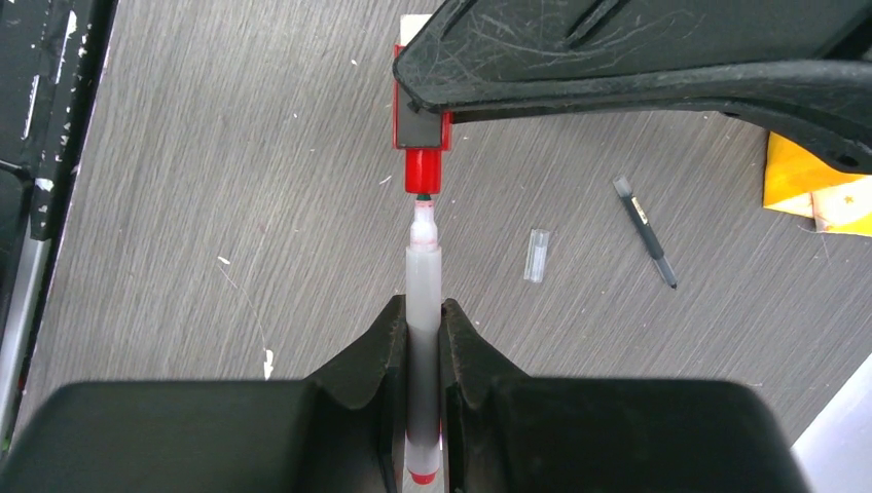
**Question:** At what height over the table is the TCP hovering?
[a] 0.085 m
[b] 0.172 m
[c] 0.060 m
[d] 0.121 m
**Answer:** b

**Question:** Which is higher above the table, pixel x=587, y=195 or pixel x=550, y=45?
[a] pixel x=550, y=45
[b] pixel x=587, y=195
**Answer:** a

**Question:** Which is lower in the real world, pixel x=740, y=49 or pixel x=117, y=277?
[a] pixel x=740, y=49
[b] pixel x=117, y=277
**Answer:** b

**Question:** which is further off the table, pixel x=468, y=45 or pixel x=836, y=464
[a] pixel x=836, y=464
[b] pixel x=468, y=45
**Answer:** b

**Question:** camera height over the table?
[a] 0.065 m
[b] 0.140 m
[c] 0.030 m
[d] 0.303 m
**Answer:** d

